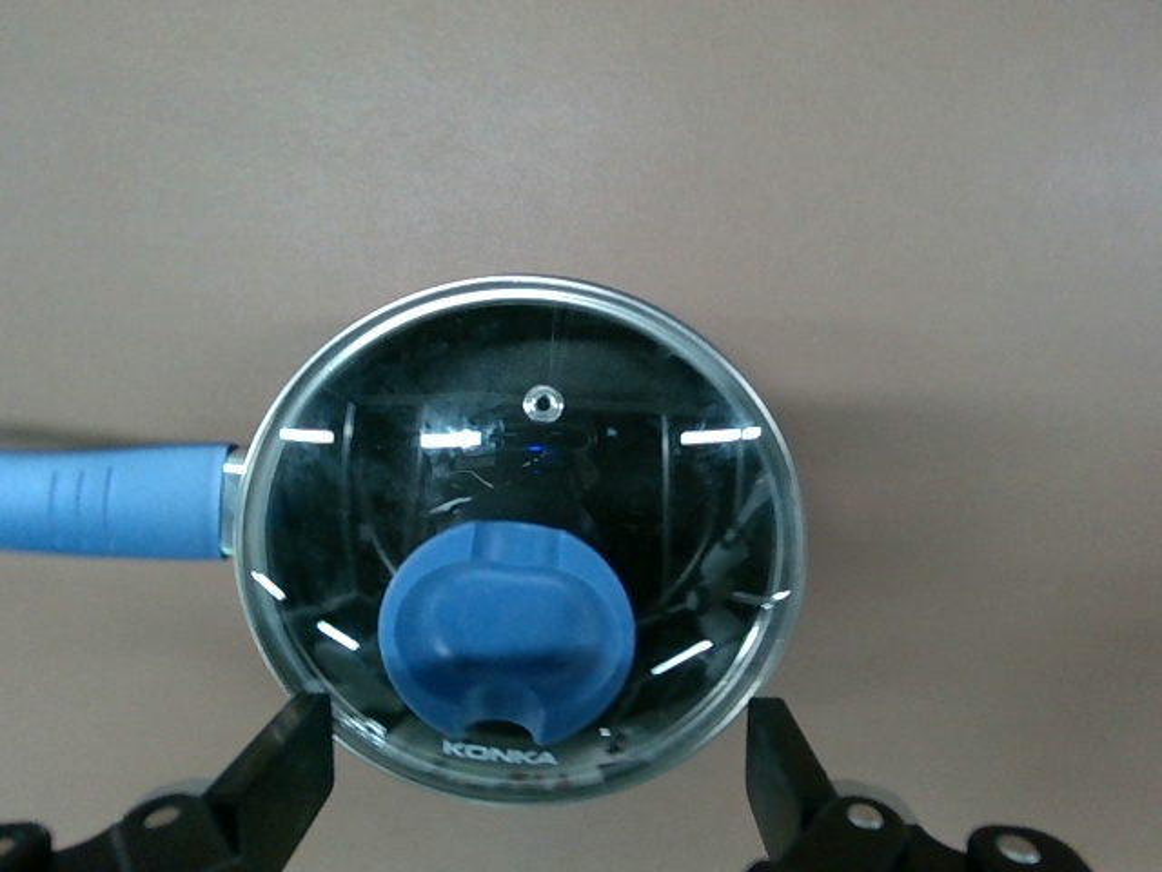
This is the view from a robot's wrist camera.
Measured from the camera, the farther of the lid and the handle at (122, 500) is the handle.
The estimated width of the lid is 17.5cm.
